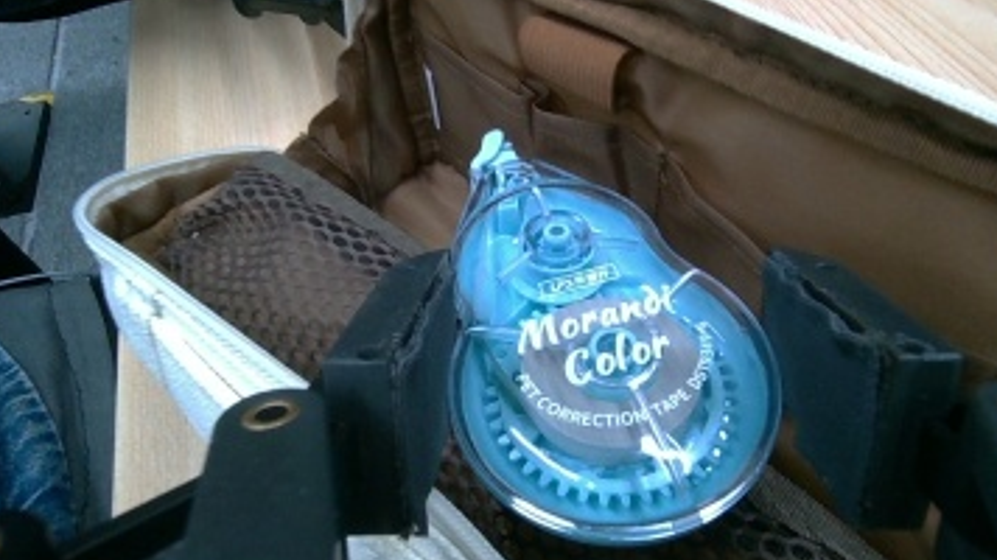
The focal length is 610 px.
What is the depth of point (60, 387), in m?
0.268
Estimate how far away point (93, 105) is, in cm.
117.5
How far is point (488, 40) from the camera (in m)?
0.152
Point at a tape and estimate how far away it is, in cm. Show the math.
Position in the image: (614, 376)
Edges: (515, 512), (659, 237)
Span in the image = √((659 - 515)² + (512 - 237)²) = 310 px
Physical span ≈ 4.5 cm
Distance = focal length · physical span / span in the image = 610 · 4.5 / 310 = 8.9 cm
